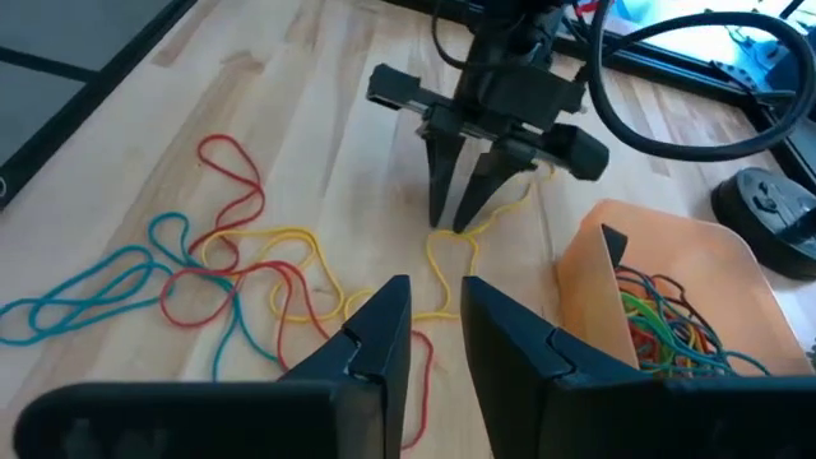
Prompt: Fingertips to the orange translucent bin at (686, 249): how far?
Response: 303 mm, roughly.

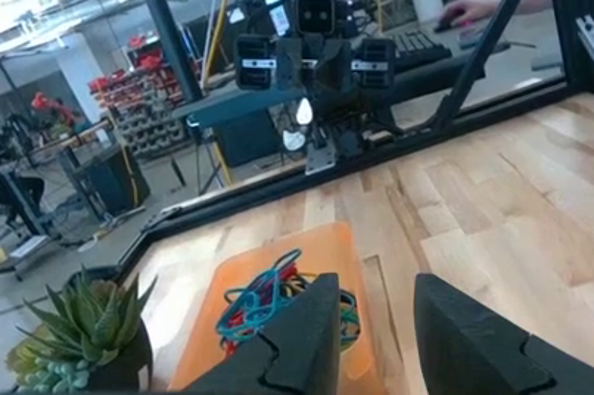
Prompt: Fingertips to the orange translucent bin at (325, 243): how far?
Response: 288 mm, roughly.

